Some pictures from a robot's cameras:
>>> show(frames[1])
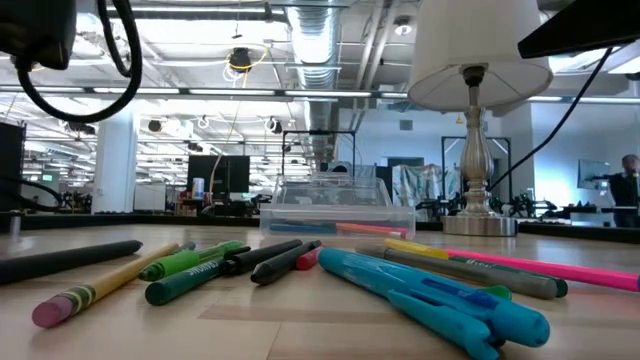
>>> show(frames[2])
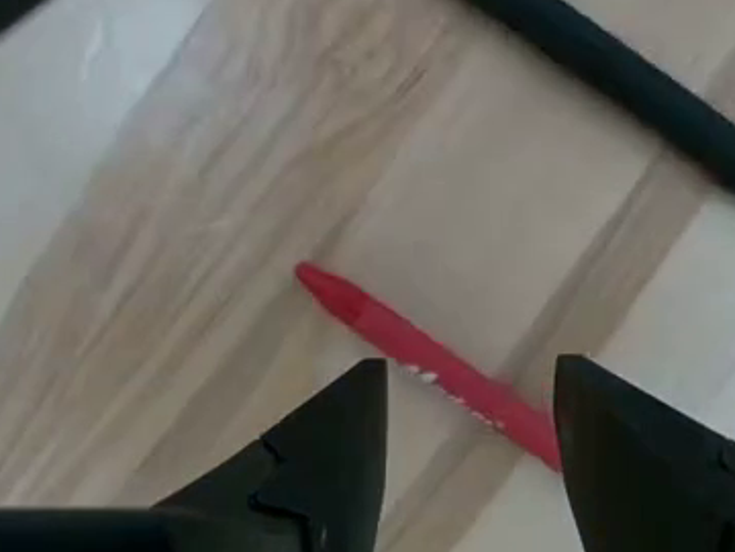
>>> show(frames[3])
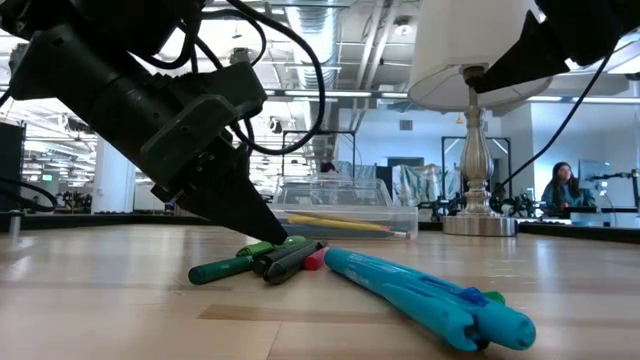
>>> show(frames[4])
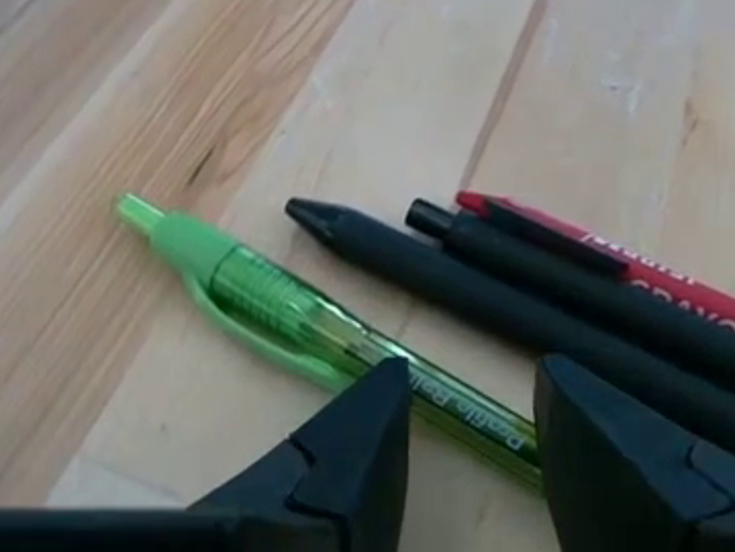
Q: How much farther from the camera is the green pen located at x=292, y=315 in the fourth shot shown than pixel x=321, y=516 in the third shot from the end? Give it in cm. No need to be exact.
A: 5
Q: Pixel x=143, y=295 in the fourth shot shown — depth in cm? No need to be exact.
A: 13
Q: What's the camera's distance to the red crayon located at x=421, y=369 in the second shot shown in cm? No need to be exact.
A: 13
